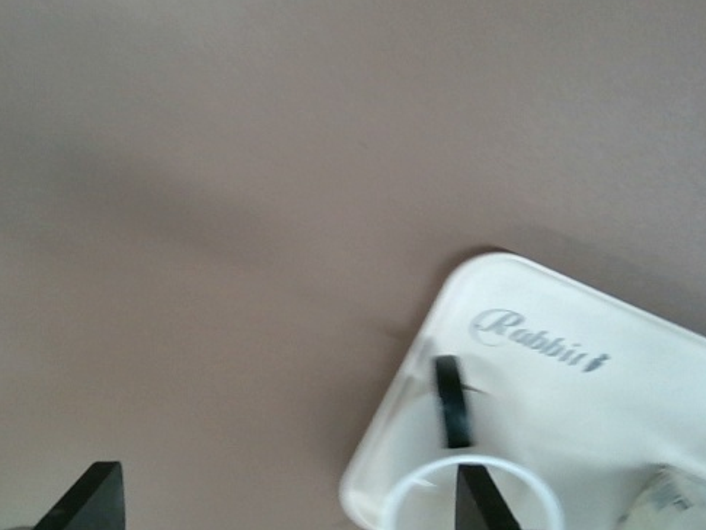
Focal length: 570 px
depth of the point at (226,487)
[a] 0.25 m
[b] 0.15 m
[c] 0.41 m
c
depth of the point at (606,398) relative to the point at (291,18), how much more
[a] 0.36 m
[b] 0.18 m
[c] 0.10 m
[d] 0.05 m
d
Looking at this photo, what's the depth of the point at (310,318)?
[a] 0.13 m
[b] 0.37 m
[c] 0.22 m
[d] 0.08 m
b
How far off is the point at (408,206) from whoever took this picture?
[a] 0.35 m
[b] 1.47 m
[c] 0.56 m
[d] 0.91 m
a
Give the depth of the point at (280,56) relative to the camera.
[a] 0.61 m
[b] 1.15 m
[c] 0.17 m
[d] 0.33 m
d
How far back from the lens is the point at (473,50)?
[a] 0.32 m
[b] 0.56 m
a
